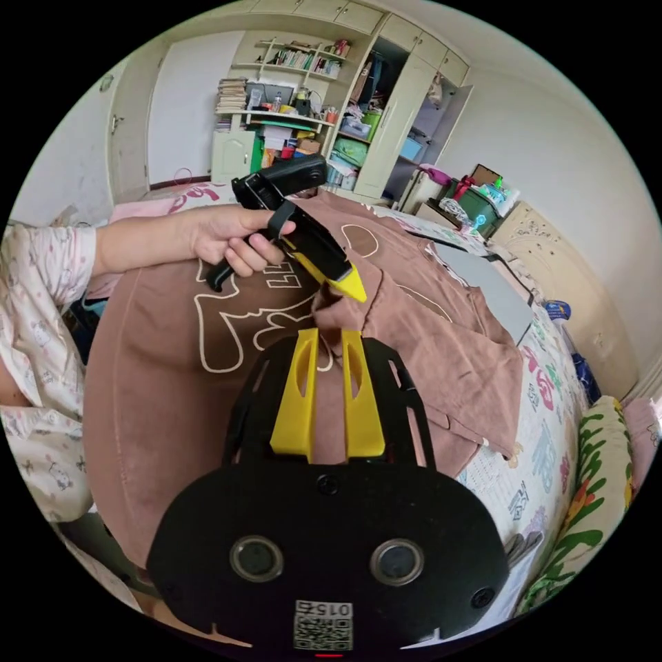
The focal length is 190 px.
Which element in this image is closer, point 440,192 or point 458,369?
point 458,369

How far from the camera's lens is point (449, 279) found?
57.2cm

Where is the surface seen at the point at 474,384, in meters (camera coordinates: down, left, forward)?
(0.095, -0.289, 0.328)

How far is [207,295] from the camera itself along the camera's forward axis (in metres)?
0.289

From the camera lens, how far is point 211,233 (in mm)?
245

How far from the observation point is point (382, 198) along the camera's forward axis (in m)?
3.049

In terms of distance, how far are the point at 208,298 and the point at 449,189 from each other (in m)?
3.171

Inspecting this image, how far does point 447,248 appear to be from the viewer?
2.965 ft

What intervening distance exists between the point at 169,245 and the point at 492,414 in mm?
682

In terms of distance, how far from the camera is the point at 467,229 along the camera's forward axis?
1.676 m

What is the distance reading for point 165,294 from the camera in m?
0.264

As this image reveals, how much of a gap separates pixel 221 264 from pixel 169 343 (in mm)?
147

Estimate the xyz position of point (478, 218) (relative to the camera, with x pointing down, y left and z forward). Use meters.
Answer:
(-1.372, -1.698, 1.643)

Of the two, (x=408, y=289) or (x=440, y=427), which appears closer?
(x=440, y=427)

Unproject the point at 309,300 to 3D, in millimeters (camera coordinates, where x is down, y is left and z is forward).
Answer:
(-66, 40, 344)

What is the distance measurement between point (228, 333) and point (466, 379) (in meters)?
0.430

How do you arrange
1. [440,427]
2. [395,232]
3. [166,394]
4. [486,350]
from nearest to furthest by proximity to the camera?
[166,394] → [440,427] → [486,350] → [395,232]

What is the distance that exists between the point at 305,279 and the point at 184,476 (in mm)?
368

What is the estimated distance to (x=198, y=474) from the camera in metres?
0.155

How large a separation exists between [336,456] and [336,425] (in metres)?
0.040

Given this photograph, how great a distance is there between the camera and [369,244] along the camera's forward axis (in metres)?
0.556

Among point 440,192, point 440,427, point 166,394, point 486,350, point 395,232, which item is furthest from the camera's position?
point 440,192

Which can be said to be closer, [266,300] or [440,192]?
[266,300]
